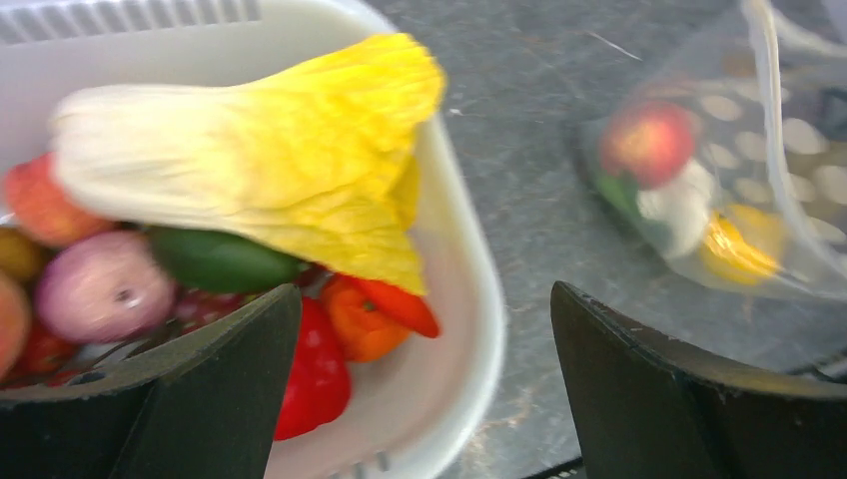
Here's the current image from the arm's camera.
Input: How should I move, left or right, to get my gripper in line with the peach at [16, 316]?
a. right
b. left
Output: b.
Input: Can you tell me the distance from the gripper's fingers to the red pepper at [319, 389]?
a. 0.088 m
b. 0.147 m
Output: b.
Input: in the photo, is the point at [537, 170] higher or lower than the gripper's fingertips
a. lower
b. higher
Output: b.
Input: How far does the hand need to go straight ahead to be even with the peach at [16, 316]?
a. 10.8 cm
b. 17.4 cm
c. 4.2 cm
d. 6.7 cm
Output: c.
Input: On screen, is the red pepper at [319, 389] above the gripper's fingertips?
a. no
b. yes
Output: a.
